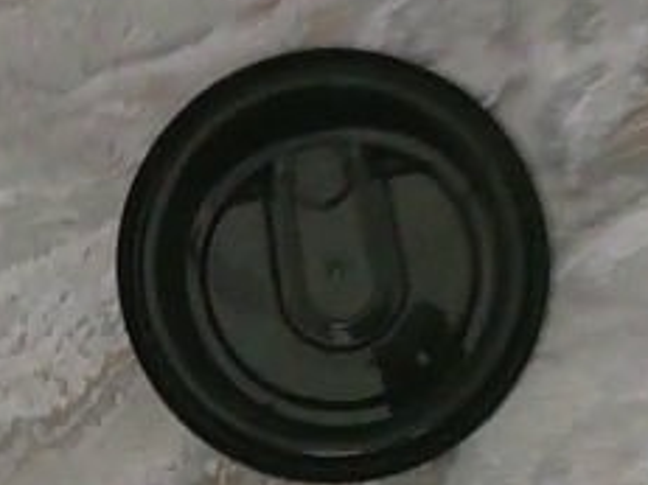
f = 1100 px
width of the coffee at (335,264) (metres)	0.089
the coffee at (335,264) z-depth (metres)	0.242
